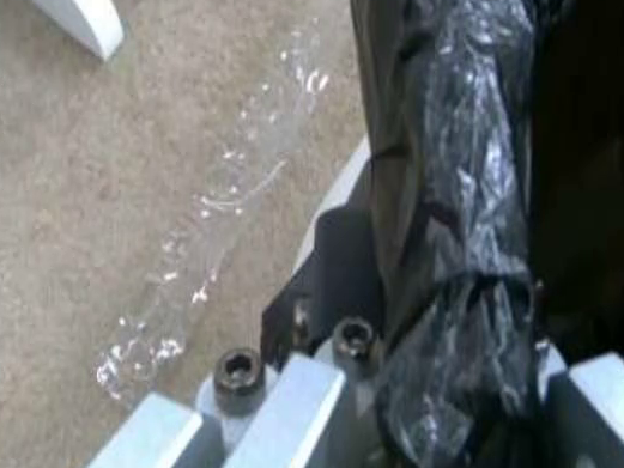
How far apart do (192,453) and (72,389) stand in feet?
1.15

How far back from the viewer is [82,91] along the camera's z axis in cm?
46.1

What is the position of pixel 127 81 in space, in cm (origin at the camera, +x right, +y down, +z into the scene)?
(-14.6, -9.1, 47.2)

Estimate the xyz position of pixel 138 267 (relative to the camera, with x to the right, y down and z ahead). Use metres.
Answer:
(-0.124, 0.018, 0.430)

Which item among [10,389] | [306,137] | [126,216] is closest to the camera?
[10,389]

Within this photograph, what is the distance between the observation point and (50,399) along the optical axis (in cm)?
39.2

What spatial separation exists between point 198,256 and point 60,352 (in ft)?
0.34

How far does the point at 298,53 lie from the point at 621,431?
1.536 ft

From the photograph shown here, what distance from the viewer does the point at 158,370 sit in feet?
1.35

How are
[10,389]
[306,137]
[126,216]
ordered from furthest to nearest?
[306,137], [126,216], [10,389]

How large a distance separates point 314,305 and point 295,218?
35.3 cm

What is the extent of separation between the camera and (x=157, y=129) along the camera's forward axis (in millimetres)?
465

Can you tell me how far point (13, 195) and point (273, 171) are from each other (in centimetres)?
18.8

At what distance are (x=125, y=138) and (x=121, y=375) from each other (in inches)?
5.42

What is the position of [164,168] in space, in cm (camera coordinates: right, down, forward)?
(-11.2, -3.8, 45.7)

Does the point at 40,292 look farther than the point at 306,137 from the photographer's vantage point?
No

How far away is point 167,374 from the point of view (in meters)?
0.41

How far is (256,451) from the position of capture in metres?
0.08

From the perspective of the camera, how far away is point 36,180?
433 millimetres

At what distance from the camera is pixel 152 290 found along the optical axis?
427 millimetres

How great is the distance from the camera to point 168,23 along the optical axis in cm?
49.8

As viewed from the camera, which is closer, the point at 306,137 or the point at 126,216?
the point at 126,216

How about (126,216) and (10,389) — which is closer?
(10,389)
